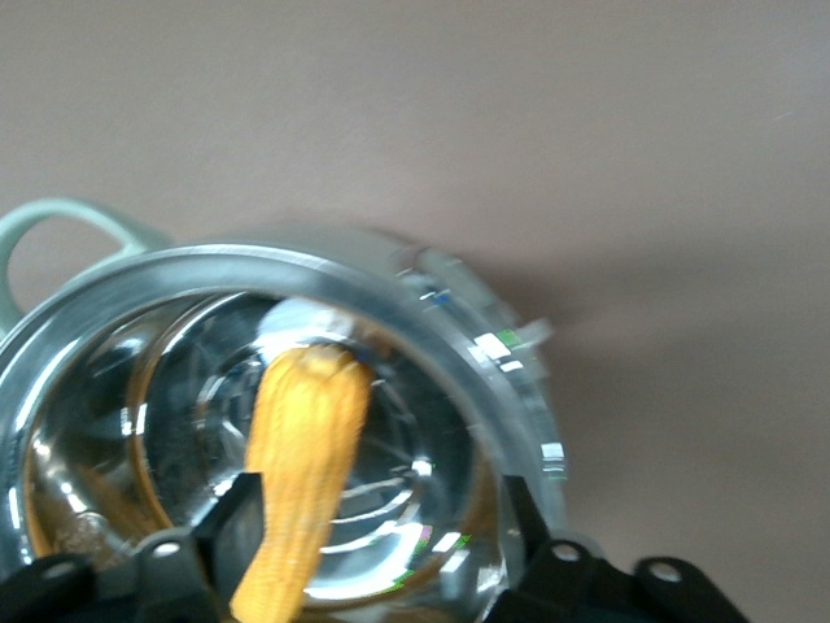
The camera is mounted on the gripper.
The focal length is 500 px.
how much further forward from fingertips to the corn at pixel x=304, y=434
Answer:
7.7 centimetres
Does aligning the hand with the corn at pixel x=304, y=434 involve moving right? (yes/no)
Answer:
No
